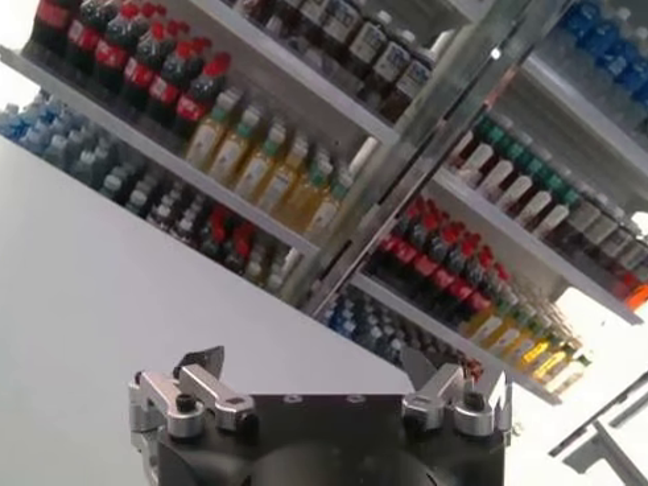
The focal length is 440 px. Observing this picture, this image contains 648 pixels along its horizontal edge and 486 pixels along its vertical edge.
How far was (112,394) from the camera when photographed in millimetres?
339

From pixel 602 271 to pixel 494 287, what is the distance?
0.35 metres

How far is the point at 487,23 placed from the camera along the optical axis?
106.0cm

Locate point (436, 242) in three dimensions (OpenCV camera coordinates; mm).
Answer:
(311, -1, 1251)

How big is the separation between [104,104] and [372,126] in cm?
65.4

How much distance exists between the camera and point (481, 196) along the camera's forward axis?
1.20 m

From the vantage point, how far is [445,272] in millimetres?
1275

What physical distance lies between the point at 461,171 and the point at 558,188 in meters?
0.29

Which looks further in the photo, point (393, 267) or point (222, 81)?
point (393, 267)

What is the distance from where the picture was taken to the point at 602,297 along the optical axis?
1.39m

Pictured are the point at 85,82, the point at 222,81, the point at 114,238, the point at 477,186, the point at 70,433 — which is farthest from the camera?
the point at 477,186

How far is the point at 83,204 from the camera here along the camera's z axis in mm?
519

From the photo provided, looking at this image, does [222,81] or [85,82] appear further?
[222,81]

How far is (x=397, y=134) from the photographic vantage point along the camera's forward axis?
3.608 ft

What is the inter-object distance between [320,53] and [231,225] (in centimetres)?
52.3

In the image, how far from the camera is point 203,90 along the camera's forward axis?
1.02m

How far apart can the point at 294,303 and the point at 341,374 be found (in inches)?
23.67

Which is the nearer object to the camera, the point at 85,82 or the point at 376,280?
the point at 85,82

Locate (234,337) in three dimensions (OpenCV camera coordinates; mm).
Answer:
(-106, 110, 501)

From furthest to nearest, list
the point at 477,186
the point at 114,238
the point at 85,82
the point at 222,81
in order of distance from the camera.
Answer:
the point at 477,186 > the point at 222,81 > the point at 85,82 > the point at 114,238

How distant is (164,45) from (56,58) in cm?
25.6

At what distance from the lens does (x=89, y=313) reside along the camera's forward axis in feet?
1.28

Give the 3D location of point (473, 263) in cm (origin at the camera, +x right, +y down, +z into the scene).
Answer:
(42.5, 5.9, 128.7)
